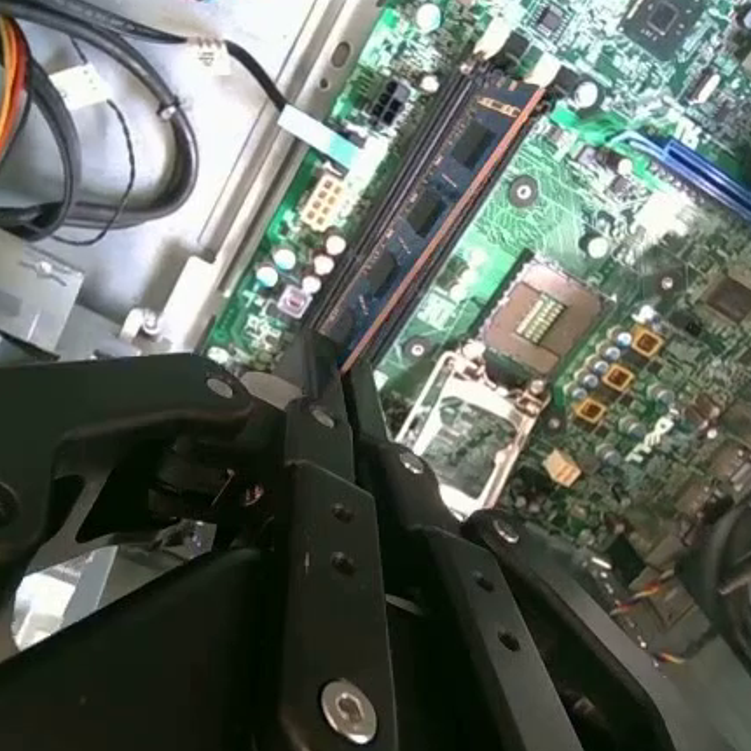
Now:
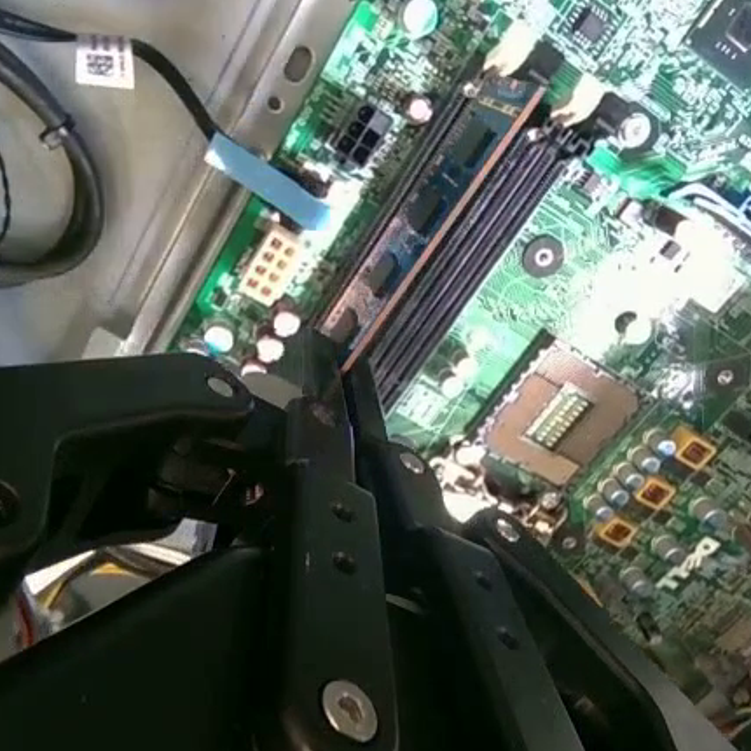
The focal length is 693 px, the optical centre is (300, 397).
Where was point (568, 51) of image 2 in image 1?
[535, 38]
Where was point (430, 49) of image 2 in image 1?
[436, 40]
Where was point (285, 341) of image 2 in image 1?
[334, 258]
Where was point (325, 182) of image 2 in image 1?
[363, 138]
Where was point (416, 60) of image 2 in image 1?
[426, 48]
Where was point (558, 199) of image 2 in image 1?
[532, 148]
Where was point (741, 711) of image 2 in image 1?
[689, 548]
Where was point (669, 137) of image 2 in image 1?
[612, 98]
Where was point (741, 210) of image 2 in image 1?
[665, 150]
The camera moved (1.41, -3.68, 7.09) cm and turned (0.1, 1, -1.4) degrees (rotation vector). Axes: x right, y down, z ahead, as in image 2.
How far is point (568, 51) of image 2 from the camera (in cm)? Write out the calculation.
Match in image 1: (535, 38)
Lens distortion: small
Without the rotation = (535, 38) rotated by (-0.1, -1, 1.4) degrees = (530, 47)
Parallax in x = 530 - 568 = -38 px
Pixels from centre = 530 - 300 = 230 px
Depth = (focal length * move right - pixels from centre * move ahead) / parallax = (693 * 1.41 - 230 * 7.09) / (-38) = (977.13 - 1630.7) / (-38) = -653.57 / (-38) = 17.2 cm
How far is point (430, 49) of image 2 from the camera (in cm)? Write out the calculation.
Match in image 1: (436, 40)
Lens distortion: small
Without the rotation = (436, 40) rotated by (-0.1, -1, 1.4) degrees = (432, 46)
Parallax in y = 46 - 49 = -3 px, too small to triangulate
Depth by eye: about 17.1 cm
